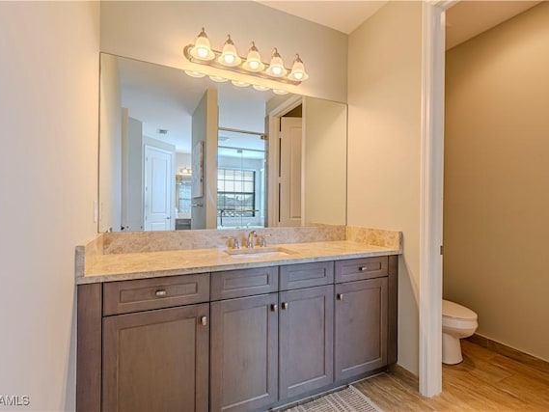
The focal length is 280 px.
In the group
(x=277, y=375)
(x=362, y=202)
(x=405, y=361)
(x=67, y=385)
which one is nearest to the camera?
(x=67, y=385)

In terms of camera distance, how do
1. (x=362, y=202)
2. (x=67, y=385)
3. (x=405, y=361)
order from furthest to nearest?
(x=362, y=202), (x=405, y=361), (x=67, y=385)

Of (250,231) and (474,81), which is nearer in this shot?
(250,231)

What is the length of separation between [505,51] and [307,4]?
166 cm

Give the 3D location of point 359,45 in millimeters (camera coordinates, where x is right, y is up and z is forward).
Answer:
(705, 1331, 2333)

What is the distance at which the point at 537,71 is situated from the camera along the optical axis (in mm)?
2101

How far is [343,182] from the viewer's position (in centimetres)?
245

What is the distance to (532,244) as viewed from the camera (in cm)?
213

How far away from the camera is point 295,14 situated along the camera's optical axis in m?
2.20

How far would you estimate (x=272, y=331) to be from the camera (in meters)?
1.55

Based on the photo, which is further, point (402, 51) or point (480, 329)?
point (480, 329)

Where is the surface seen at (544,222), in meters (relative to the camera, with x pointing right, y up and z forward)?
(1.97, -0.12, 2.06)

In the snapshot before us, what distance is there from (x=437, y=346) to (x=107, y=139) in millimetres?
2396

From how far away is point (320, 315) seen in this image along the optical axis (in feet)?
5.59

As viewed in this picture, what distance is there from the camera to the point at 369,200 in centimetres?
221

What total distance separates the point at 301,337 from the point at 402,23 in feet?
7.13

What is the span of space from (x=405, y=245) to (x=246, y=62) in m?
1.70

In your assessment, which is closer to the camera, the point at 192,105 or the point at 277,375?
the point at 277,375

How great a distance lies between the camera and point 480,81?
8.11 feet

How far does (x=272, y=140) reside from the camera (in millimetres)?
2332

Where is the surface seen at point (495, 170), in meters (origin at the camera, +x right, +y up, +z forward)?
(1.85, 0.30, 2.37)

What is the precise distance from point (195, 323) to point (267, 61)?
1873 millimetres

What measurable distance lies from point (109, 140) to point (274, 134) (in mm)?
1208
